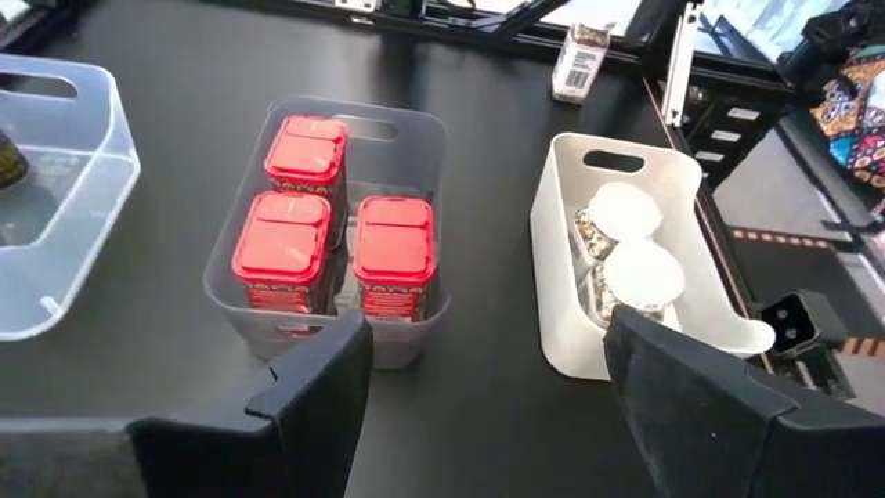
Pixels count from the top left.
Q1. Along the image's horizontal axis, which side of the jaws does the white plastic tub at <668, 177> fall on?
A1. right

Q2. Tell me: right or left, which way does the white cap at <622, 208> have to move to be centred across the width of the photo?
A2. left

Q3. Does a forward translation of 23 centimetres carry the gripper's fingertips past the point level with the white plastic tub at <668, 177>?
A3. no

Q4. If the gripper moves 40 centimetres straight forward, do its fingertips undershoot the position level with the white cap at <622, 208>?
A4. no

